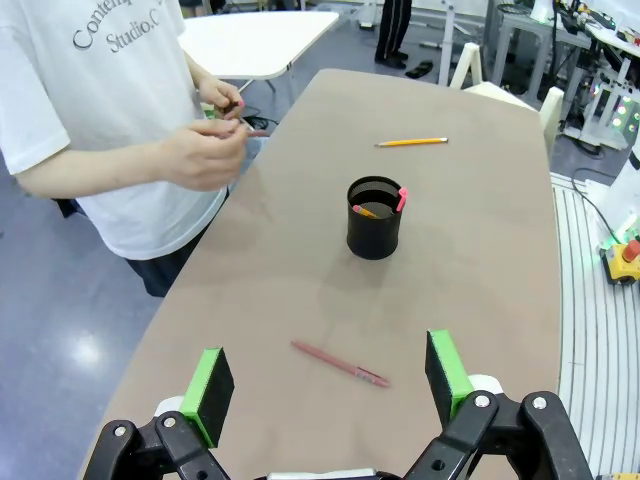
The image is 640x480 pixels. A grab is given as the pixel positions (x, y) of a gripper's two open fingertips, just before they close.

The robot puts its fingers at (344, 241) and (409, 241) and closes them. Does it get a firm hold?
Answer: No

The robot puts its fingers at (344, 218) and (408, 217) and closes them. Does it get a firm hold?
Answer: Yes

